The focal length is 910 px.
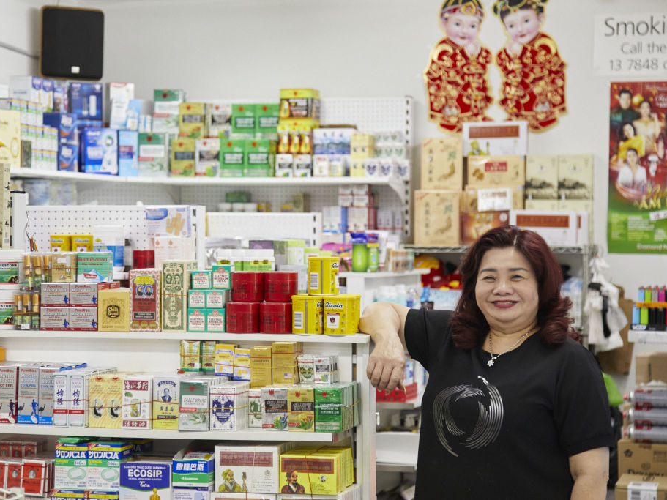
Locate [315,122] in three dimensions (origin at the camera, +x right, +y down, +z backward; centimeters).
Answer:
(-14, -101, -719)

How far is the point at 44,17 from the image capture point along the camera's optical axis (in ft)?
24.0

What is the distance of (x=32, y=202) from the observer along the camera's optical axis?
5899 mm

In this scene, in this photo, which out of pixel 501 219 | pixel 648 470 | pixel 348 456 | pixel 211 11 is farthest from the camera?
pixel 211 11

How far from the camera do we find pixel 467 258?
2697 mm

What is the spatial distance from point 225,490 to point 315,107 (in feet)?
14.7

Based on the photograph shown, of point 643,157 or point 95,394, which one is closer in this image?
point 95,394

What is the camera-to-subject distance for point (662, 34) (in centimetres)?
710

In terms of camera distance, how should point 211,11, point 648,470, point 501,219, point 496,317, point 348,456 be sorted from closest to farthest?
point 496,317 < point 348,456 < point 648,470 < point 501,219 < point 211,11

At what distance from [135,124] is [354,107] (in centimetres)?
178

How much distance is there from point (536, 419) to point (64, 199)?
15.5 feet

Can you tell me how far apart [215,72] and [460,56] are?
2184 millimetres

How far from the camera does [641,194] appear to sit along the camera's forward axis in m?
7.06

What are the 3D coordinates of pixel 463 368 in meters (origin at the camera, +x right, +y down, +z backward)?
(0.37, 0.33, -2.57)

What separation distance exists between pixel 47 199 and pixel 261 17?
9.39 feet

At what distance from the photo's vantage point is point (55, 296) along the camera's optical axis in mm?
3615

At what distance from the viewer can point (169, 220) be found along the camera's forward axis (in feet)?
13.7

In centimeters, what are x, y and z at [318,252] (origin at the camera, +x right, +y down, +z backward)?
(-8, 2, -480)

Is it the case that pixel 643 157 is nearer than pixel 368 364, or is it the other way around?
pixel 368 364

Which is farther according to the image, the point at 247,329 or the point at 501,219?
the point at 501,219

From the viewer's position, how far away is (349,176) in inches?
274

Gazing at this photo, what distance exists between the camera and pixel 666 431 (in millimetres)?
4768

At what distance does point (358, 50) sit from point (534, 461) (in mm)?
5808
